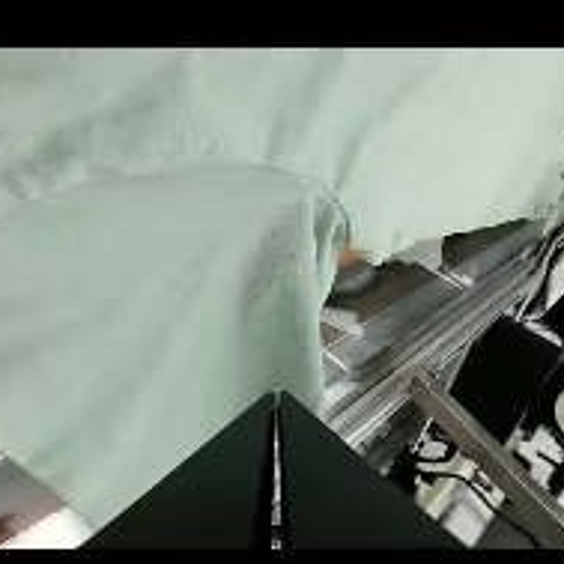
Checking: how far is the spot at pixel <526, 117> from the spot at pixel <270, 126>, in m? 0.292
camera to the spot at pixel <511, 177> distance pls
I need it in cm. 51.0
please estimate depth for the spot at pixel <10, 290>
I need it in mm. 174
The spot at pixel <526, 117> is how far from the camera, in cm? 46.4
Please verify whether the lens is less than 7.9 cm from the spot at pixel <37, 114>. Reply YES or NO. NO
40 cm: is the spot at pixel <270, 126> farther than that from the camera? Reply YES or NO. NO
